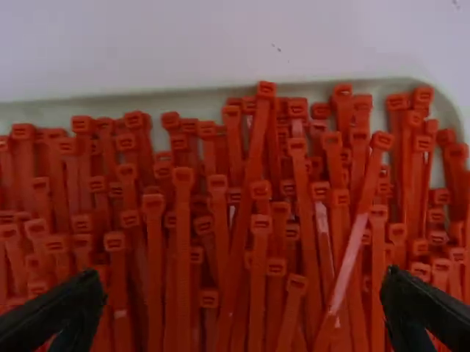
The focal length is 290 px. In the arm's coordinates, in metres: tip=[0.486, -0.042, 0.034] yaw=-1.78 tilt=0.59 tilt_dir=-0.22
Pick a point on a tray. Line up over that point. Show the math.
Tray: at (147, 101)
Spot straight below the gripper: (242, 265)
Offset right in the picture ≈ -0.049 m
Offset up in the picture ≈ 0.082 m
Picture right, in the arm's axes = (cos(yaw), sin(yaw)) = (cos(-1.78), sin(-1.78)) = (-0.208, -0.978)
Picture up, in the arm's axes = (-sin(yaw), cos(yaw)) = (0.978, -0.208)
Move = offset right · picture right + offset up · picture up = -0.049 · (-0.208, -0.978) + 0.082 · (0.978, -0.208) = (0.090, 0.031) m
Goal = tip + move = (0.486, -0.042) + (0.090, 0.031) = (0.576, -0.011) m
Length of the move = √(0.090² + 0.031²) = 0.095 m
Lined up before moving (within 0.02 m)? 0.095 ≥ 0.02, so no
